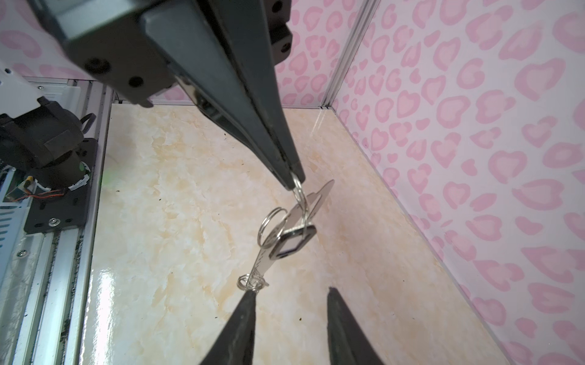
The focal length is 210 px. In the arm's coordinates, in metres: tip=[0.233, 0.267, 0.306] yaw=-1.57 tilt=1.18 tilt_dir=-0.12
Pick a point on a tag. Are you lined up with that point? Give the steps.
Tag: at (293, 241)
Where the gripper would land if it went straight down: (237, 347)
Gap right in the image ≈ 0.001 m
Gap up in the image ≈ 0.025 m
Image right, in the arm's axes = (cos(yaw), sin(yaw)) = (cos(-1.57), sin(-1.57)) = (0.001, -1.000)
Image up, in the arm's axes = (-sin(yaw), cos(yaw)) = (1.000, 0.001)
Move = gap right * image right + gap up * image up = 0.001 * (0.001, -1.000) + 0.025 * (1.000, 0.001) = (0.025, -0.001) m
Goal = tip + move = (0.233, 0.267) + (0.025, -0.001) = (0.258, 0.266) m
Distance to move = sqrt(0.025^2 + (-0.001)^2) = 0.025 m
Lined up (within 0.02 m)? 0.025 >= 0.02, so no
